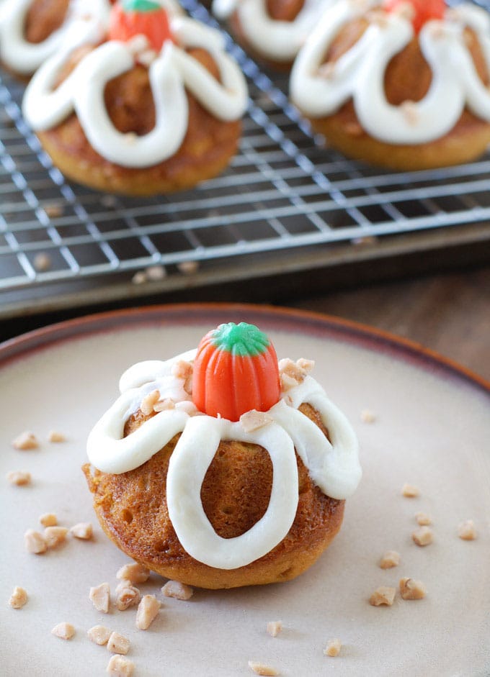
Could you check which is nearer to the camera, the spot at (318, 348) or the frosted mini bundt cake located at (222, 463)? -> Between the spot at (318, 348) and the frosted mini bundt cake located at (222, 463), the one more in the foreground is the frosted mini bundt cake located at (222, 463).
How far does the camera sit from the orange pumpkin candy located at (235, 372)? Answer in centimeters. -> The depth at the orange pumpkin candy located at (235, 372) is 35.0 centimetres.
need distance the frosted mini bundt cake located at (222, 463) to the orange pumpkin candy located at (235, 372)
Answer in centimeters. -> Measured in 3D, the distance from the frosted mini bundt cake located at (222, 463) to the orange pumpkin candy located at (235, 372) is 2.2 centimetres.
What's the distance from my viewpoint to the spot at (153, 572)? Answer in centimeters. -> The spot at (153, 572) is at a depth of 36.0 centimetres.
What's the z-distance of the spot at (388, 437) from the camera? Answer in centimeters. -> The range from the camera to the spot at (388, 437) is 40.4 centimetres.
What depth would a depth sensor at the camera report for the spot at (343, 582)? Answer in centimeters. -> From the viewpoint of this photo, the spot at (343, 582) is 36.0 centimetres away.
